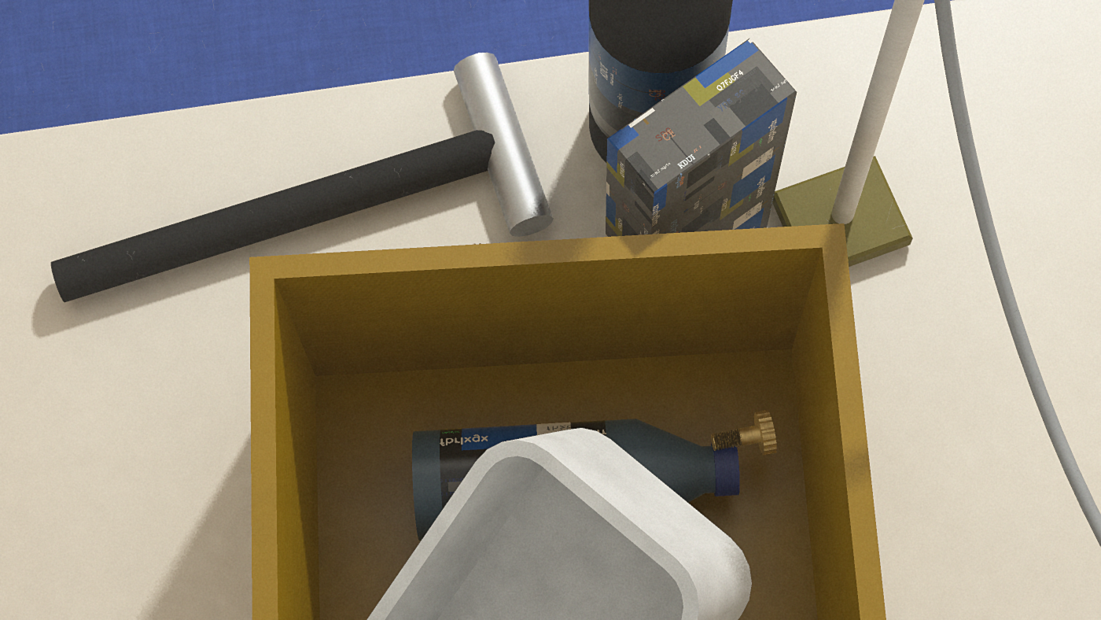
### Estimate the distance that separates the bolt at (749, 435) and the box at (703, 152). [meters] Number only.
0.178

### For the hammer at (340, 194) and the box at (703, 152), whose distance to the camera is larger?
hammer

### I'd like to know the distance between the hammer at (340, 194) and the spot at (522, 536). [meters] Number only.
0.267

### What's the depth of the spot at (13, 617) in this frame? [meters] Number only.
1.166

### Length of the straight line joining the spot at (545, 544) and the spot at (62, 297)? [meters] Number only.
0.345

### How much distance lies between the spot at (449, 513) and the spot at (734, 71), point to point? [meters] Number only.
0.267

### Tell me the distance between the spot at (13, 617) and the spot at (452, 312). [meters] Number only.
0.305

